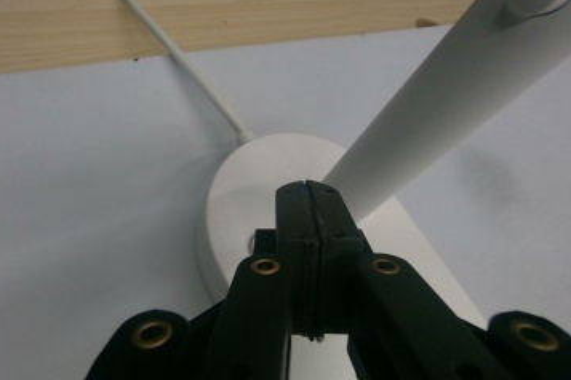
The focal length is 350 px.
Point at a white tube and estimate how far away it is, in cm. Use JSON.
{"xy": [506, 43], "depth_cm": 6.7}
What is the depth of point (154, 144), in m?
0.182
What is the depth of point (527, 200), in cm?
26.4
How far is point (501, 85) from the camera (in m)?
0.074
